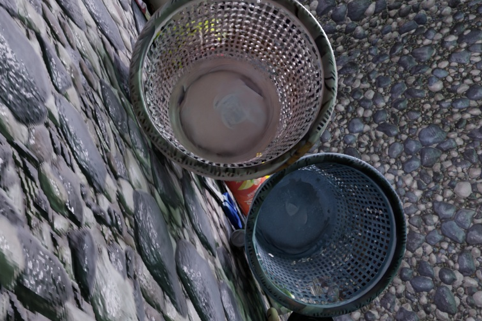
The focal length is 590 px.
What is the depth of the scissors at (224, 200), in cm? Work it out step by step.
Edges: (205, 177), (243, 228)
Real span parallel to the image plane ≈ 10.0 cm
Apparent span = √((243 − 205)² + (228 − 177)²) = 64 px
Depth = focal length × real span / apparent span = 590 × 10.0 / 64 = 92.2 cm
